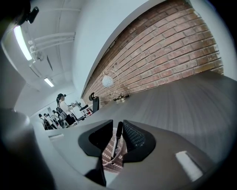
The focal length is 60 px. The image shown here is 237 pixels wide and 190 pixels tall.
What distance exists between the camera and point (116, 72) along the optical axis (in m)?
0.733

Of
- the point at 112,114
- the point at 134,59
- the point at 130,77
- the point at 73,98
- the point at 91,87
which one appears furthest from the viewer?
the point at 73,98

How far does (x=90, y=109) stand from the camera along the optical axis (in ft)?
6.366

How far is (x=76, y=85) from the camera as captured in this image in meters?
2.852

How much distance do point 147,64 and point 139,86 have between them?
246 mm

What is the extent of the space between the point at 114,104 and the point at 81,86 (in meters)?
2.010

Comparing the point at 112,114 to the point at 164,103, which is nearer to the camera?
the point at 164,103

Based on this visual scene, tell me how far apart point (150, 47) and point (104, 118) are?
703mm

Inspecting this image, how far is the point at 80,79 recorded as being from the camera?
1.624m

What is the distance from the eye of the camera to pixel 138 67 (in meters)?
0.517

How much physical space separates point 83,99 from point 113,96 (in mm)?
3608

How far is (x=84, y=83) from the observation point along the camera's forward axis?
4.948 feet

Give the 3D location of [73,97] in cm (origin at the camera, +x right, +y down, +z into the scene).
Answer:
(-341.8, 29.8, 355.2)

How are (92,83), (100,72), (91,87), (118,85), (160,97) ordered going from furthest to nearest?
(91,87) → (92,83) → (100,72) → (118,85) → (160,97)

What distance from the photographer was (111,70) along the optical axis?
2.520ft

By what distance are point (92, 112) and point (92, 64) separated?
1.075m

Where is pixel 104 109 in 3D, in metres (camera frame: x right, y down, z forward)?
(-0.177, 0.186, 0.646)

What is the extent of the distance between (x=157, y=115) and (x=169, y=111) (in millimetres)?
49

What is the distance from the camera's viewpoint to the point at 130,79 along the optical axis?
0.637 metres

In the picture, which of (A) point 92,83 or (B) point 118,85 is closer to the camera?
(B) point 118,85

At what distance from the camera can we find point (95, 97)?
121.0 cm

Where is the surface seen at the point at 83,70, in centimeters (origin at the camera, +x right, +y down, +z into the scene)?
(-83.2, -54.1, 114.4)

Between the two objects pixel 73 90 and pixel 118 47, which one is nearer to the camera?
pixel 118 47
